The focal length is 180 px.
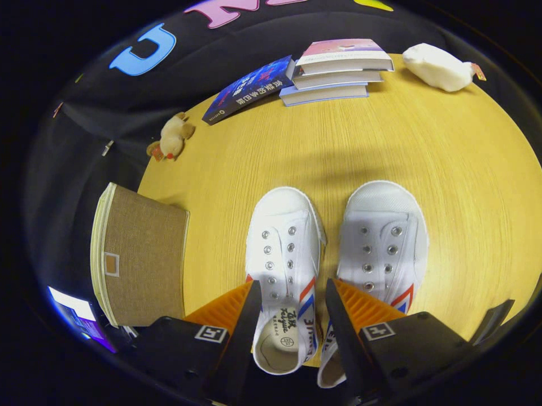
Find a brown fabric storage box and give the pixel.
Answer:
[140,259]

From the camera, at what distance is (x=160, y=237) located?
0.943 feet

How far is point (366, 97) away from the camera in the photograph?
0.246 meters

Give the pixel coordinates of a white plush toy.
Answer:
(437, 67)

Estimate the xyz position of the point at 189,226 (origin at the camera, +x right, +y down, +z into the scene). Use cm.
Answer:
(-16.5, 5.1, 34.4)

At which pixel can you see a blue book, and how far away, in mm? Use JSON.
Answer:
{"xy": [249, 89], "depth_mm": 326}

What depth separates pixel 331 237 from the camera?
20.0cm

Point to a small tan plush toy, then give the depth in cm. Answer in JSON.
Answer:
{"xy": [171, 138], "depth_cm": 47.1}

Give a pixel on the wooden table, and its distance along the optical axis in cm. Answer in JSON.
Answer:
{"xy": [437, 169], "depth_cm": 15.4}

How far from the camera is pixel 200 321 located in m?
0.079

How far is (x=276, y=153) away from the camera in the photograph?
292mm

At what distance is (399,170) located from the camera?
0.184 metres

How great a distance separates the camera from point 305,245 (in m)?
0.169

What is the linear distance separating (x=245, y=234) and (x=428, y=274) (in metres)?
0.243

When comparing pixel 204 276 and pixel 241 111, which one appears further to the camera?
pixel 241 111

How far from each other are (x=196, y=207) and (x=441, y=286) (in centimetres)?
41.5

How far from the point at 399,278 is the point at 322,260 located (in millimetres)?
95

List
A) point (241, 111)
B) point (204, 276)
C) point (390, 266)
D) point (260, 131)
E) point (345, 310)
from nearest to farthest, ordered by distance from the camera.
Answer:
1. point (345, 310)
2. point (390, 266)
3. point (204, 276)
4. point (260, 131)
5. point (241, 111)

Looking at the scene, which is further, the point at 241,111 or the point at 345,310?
the point at 241,111

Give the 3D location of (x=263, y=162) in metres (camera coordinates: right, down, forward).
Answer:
(-0.014, -0.076, 0.298)

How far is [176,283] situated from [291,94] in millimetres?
462

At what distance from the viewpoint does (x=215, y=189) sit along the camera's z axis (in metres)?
0.338
